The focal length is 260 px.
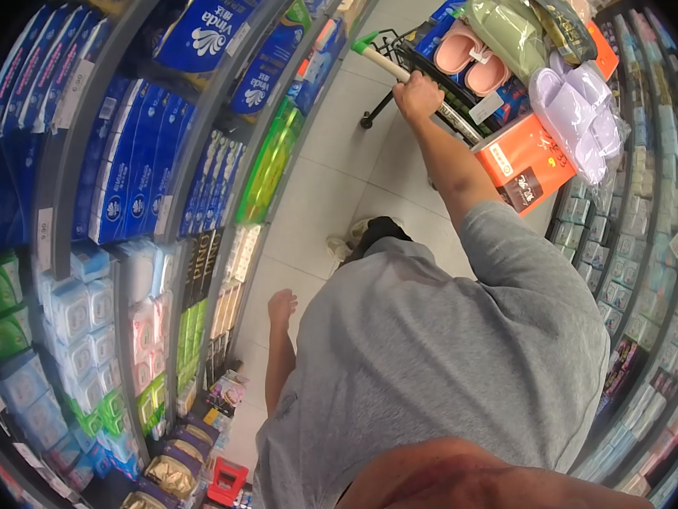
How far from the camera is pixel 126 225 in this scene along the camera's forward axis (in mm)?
417

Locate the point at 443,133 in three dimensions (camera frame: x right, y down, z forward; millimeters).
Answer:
(168, -198, 368)

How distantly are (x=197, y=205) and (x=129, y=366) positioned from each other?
512mm

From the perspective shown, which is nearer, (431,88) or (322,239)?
(431,88)

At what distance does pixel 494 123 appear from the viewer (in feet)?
1.56

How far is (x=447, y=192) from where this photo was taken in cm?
34.7

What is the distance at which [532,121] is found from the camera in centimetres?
35.2

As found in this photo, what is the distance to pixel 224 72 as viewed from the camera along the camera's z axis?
0.48m

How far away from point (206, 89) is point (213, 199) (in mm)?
387

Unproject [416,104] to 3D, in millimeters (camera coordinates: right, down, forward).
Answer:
(149, -290, 431)

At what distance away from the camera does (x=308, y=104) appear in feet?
3.66

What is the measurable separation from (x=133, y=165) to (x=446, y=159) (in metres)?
0.56

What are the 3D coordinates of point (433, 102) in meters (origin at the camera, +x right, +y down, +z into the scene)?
(0.185, -0.303, 0.433)

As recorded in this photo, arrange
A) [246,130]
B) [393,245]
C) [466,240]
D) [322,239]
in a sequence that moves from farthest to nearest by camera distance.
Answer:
[322,239]
[246,130]
[393,245]
[466,240]

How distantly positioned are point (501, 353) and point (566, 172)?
0.47m

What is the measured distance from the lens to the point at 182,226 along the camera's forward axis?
642 millimetres

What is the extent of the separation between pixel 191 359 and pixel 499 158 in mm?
1334

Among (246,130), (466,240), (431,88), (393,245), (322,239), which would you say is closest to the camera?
(466,240)

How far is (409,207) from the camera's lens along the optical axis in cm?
132.5

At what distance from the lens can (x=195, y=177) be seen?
0.63m

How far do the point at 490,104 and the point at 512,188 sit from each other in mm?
204

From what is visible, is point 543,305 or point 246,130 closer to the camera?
point 543,305
